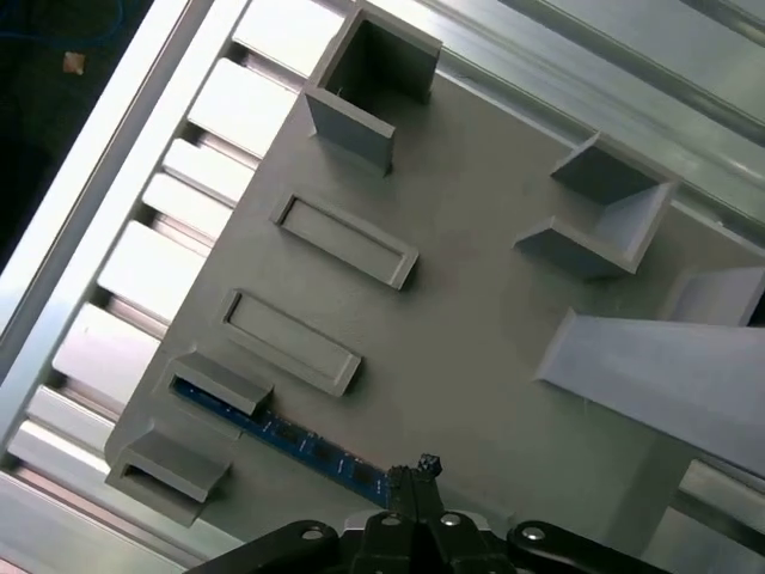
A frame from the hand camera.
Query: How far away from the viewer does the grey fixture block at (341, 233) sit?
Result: About 18.4cm from the camera.
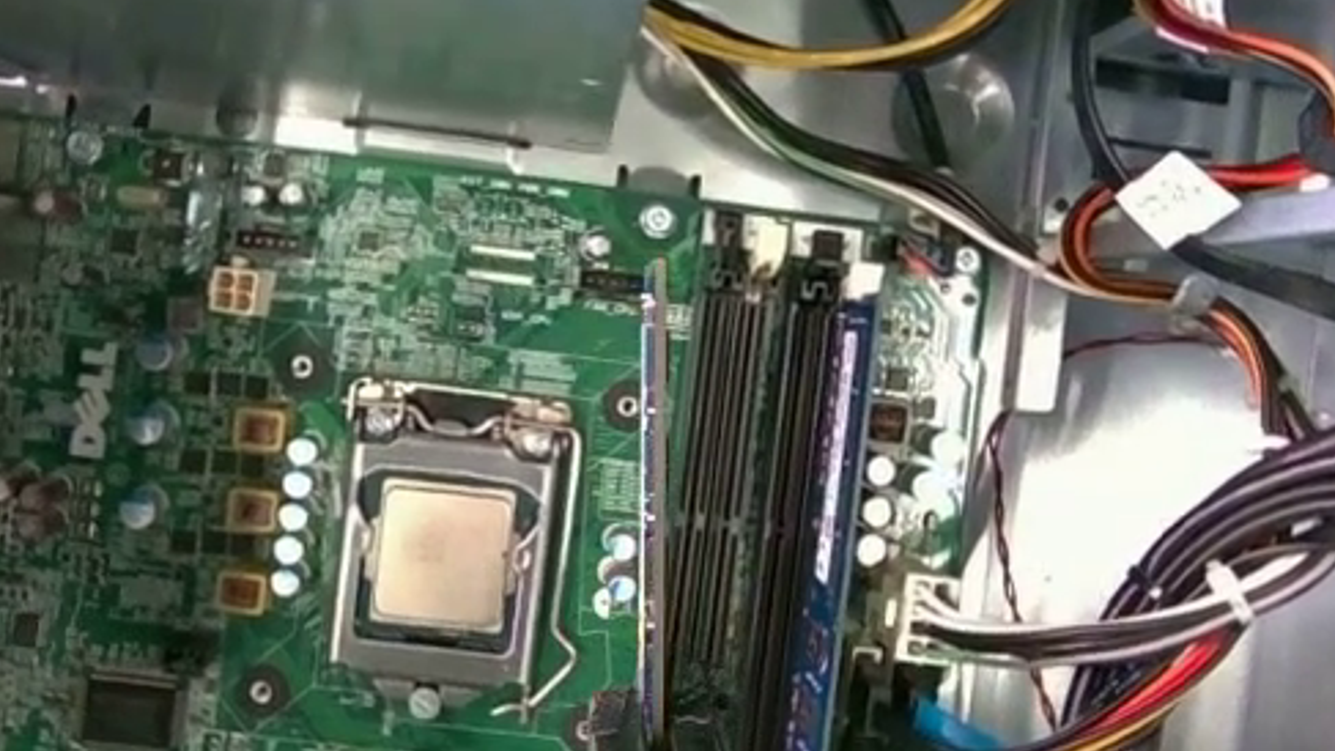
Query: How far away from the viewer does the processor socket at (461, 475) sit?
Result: About 24.5cm from the camera.
